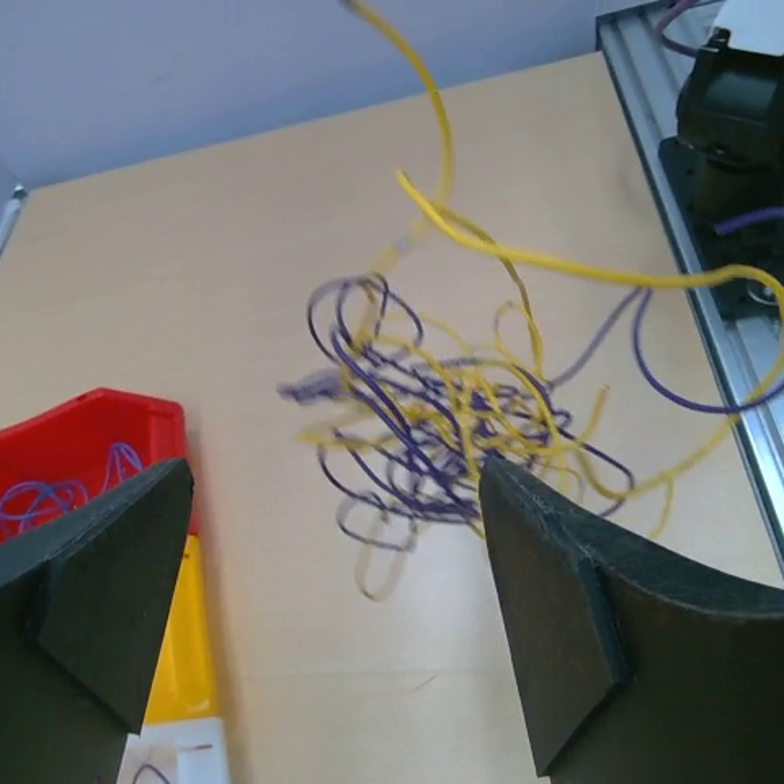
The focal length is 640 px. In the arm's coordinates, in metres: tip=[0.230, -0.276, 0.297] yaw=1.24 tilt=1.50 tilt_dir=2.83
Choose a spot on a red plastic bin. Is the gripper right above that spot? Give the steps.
Red plastic bin: pixel (62, 445)
Spot straight below the gripper: (491, 695)
Offset right in the image ≈ -0.310 m
Offset up in the image ≈ 0.191 m
Image right, in the arm's axes = (cos(yaw), sin(yaw)) = (cos(1.24), sin(1.24)) = (0.325, 0.946)
Image up, in the arm's axes = (-sin(yaw), cos(yaw)) = (-0.946, 0.325)
Move = offset right · image right + offset up · image up = -0.310 · (0.325, 0.946) + 0.191 · (-0.946, 0.325) = (-0.281, -0.231) m
Goal = tip + move = (0.230, -0.276) + (-0.281, -0.231) = (-0.051, -0.507) m
Length of the move = √((-0.281)² + (-0.231)²) = 0.364 m
Lined up (within 0.02 m)? 0.364 ≥ 0.02, so no
